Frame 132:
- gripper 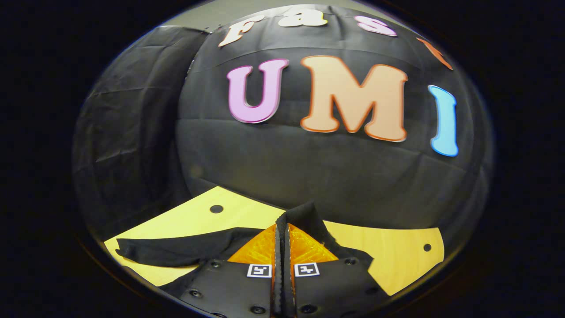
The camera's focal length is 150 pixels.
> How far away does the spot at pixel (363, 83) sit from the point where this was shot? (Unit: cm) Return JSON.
{"estimate_cm": 31.0}
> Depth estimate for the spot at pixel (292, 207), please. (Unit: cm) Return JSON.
{"estimate_cm": 56.0}
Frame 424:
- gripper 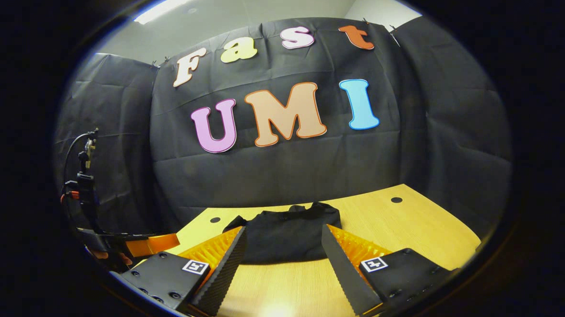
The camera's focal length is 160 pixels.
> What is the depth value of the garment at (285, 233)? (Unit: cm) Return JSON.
{"estimate_cm": 43.7}
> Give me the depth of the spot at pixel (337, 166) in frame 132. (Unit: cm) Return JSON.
{"estimate_cm": 43.9}
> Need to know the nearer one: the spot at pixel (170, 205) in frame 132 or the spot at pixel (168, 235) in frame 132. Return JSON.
{"estimate": "spot at pixel (168, 235) in frame 132"}
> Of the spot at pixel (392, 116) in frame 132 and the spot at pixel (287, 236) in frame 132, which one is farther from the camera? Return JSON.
{"estimate": "spot at pixel (392, 116) in frame 132"}
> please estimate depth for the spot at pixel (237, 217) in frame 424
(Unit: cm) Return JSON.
{"estimate_cm": 58.0}
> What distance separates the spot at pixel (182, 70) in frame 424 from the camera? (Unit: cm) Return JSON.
{"estimate_cm": 73.4}
